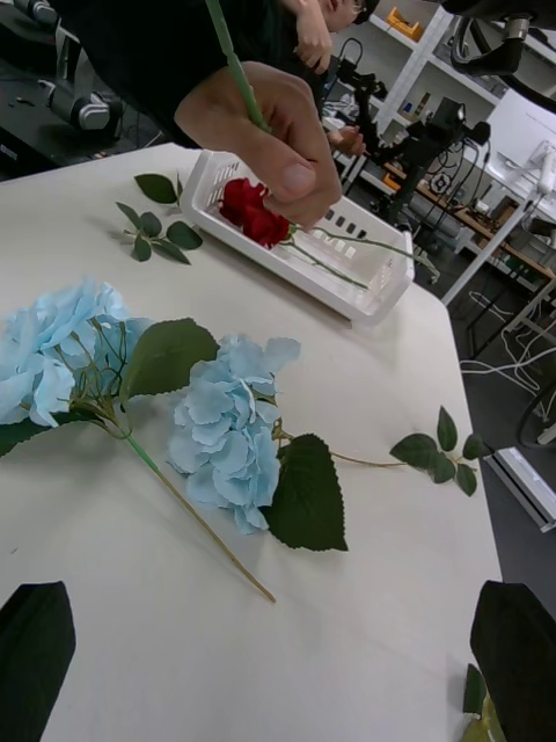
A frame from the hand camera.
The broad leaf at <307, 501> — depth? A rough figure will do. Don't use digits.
thirty-six centimetres
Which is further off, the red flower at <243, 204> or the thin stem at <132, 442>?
the red flower
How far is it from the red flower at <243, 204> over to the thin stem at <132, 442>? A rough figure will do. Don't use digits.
fifty-two centimetres
